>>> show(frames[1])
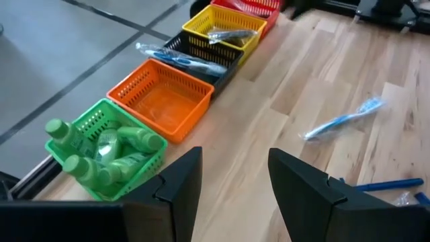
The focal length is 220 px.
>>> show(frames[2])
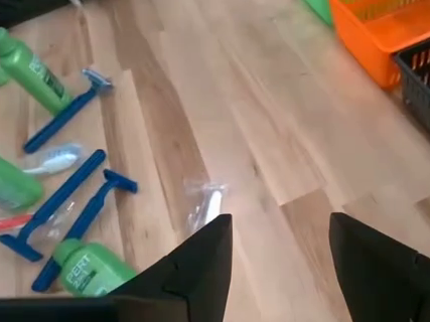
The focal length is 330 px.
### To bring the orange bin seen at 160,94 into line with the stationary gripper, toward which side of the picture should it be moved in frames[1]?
right

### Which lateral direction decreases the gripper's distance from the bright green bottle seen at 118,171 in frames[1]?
left

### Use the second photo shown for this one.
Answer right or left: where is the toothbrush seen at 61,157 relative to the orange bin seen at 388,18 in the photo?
left

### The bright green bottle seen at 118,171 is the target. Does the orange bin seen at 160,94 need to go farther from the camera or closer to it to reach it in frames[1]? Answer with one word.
closer

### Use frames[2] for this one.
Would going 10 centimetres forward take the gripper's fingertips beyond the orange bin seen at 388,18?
no

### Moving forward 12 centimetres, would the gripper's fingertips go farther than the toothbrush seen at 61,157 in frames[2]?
no

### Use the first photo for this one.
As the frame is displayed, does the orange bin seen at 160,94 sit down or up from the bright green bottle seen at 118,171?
up

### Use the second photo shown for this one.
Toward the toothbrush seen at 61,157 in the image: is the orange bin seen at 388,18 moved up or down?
down

